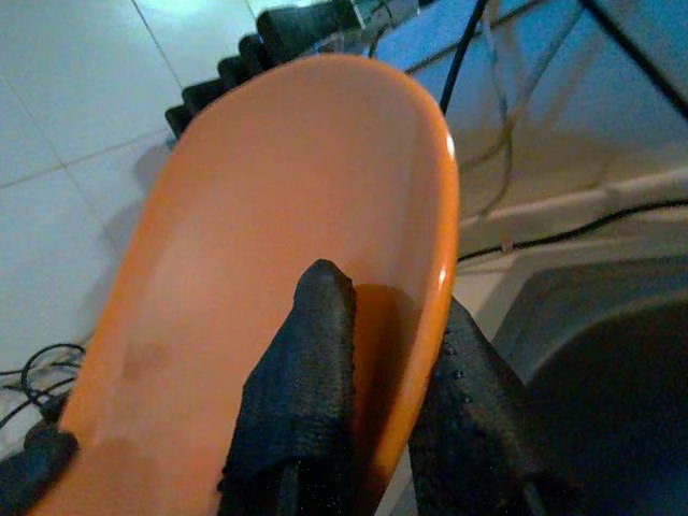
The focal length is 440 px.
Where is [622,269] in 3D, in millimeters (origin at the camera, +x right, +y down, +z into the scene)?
(205, 14, 311)

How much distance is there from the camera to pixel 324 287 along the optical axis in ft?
0.253

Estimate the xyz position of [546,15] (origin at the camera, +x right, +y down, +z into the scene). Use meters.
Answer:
(0.142, -0.166, 0.298)

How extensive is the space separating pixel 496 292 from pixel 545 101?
16.1 centimetres

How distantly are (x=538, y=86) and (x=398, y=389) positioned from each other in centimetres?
33.4

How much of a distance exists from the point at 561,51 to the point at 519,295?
186 mm

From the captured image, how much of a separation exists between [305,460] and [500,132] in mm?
368

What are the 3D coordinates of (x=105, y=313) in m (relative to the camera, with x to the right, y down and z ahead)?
(-0.140, 0.037, 0.247)

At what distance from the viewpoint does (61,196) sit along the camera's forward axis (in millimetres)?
648

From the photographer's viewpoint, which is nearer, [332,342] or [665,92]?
[332,342]

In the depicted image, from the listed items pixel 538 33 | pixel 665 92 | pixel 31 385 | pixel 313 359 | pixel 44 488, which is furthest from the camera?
pixel 31 385

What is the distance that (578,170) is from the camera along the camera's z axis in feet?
1.164

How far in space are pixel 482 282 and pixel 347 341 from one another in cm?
35.3

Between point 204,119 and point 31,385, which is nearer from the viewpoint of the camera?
point 204,119

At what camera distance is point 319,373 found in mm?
61

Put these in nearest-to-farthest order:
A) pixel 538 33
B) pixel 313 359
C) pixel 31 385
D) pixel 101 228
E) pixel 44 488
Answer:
pixel 313 359 < pixel 44 488 < pixel 538 33 < pixel 31 385 < pixel 101 228

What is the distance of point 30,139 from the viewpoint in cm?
62.4

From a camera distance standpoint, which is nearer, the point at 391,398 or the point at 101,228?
the point at 391,398

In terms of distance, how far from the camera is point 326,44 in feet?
1.279

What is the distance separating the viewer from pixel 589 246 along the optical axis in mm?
357

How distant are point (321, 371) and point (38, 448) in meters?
0.210

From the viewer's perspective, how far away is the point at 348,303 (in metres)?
0.075

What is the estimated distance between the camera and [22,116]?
61.8 centimetres
